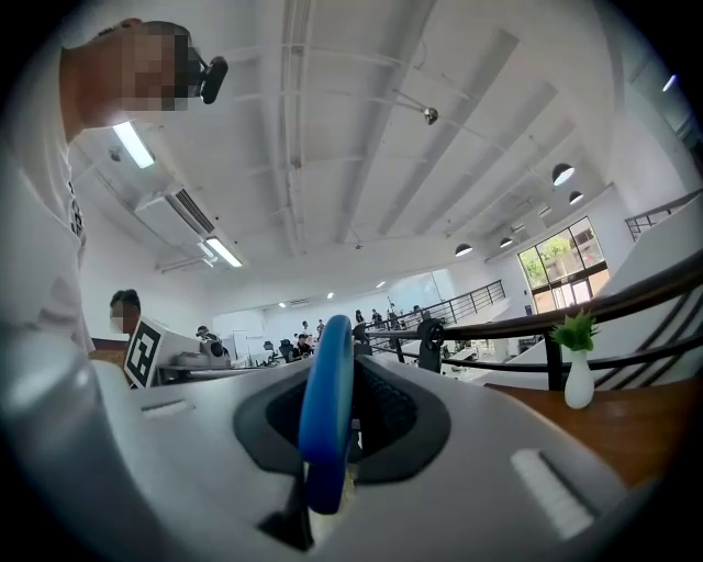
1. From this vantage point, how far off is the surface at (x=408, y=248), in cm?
That's 557.9 centimeters.
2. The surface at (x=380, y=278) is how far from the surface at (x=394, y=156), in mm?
3492 millimeters
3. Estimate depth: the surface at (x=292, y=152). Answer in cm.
It's about 192.8 centimeters away.
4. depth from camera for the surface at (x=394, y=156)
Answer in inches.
106.4 inches.
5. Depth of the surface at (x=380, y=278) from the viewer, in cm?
Approximately 529.4 centimeters.
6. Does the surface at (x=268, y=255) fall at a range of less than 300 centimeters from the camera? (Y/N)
N
